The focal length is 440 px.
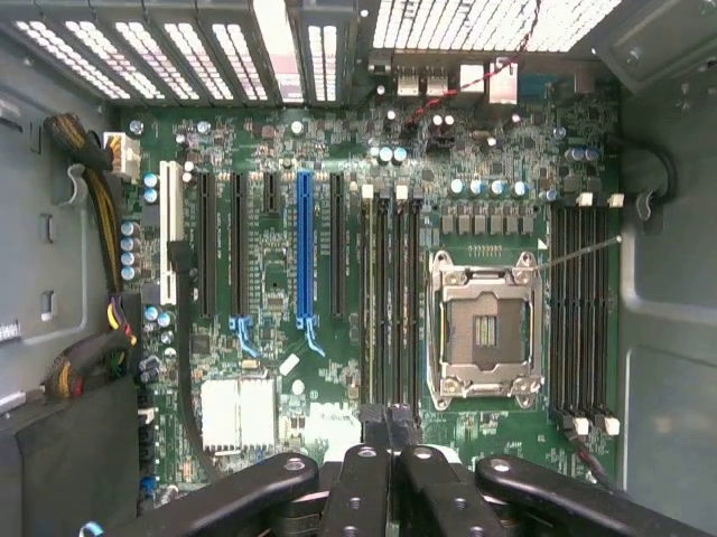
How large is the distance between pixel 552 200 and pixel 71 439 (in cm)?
29.5

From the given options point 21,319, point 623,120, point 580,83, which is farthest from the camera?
point 623,120

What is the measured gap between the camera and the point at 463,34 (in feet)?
0.755

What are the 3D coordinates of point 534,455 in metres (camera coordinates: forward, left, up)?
(0.292, -0.118, -0.121)

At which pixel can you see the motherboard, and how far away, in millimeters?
[280,335], 282 millimeters

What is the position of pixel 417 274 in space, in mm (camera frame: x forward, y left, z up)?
(284, -39, 0)

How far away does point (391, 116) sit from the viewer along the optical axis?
0.271m

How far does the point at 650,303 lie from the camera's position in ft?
0.886

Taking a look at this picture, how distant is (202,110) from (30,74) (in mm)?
92

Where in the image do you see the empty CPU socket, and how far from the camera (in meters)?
(484,330), 0.286 meters

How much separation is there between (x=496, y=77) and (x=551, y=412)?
0.213m

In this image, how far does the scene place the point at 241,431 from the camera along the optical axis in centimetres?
27.4

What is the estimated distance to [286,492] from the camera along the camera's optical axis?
0.303 ft

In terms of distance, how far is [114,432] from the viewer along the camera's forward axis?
23.0 cm

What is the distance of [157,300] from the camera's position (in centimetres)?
27.4

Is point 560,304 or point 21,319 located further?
point 560,304

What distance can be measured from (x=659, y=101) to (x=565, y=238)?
0.094 metres

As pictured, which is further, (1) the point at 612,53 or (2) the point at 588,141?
(2) the point at 588,141

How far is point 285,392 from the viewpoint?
0.283 metres
